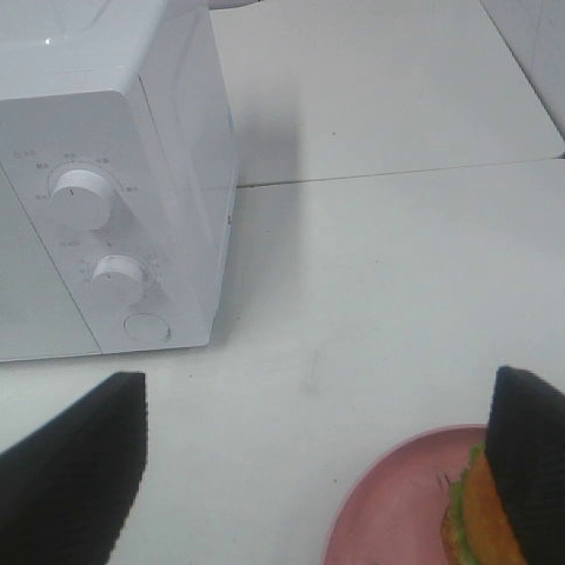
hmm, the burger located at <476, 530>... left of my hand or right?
Right.

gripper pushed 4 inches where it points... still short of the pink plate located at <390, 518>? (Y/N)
Y.

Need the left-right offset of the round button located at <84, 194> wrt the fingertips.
Left: 5.5 inches.

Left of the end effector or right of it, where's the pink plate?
Right.

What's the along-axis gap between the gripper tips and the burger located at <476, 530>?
5.5 inches.

